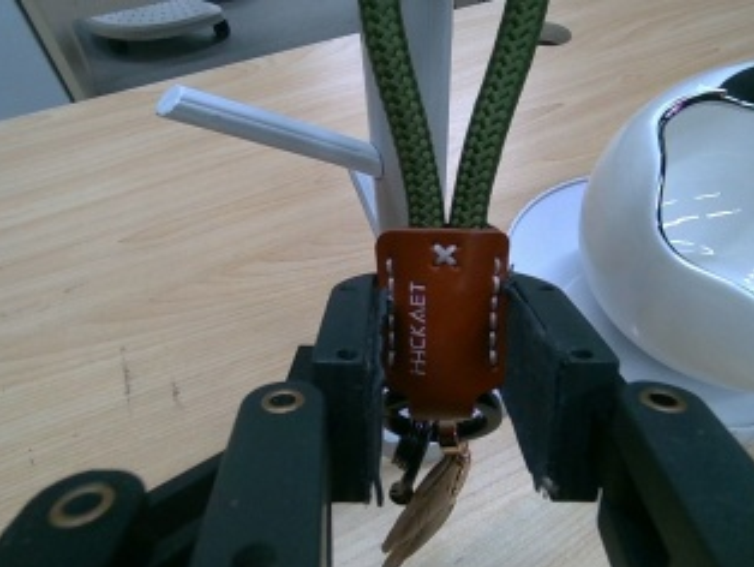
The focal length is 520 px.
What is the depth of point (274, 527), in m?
0.05
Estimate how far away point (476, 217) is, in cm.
10.0
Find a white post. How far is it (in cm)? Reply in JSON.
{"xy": [428, 61], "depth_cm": 10.2}
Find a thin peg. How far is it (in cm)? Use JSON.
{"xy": [265, 123], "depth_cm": 11.0}
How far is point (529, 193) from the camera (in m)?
0.33
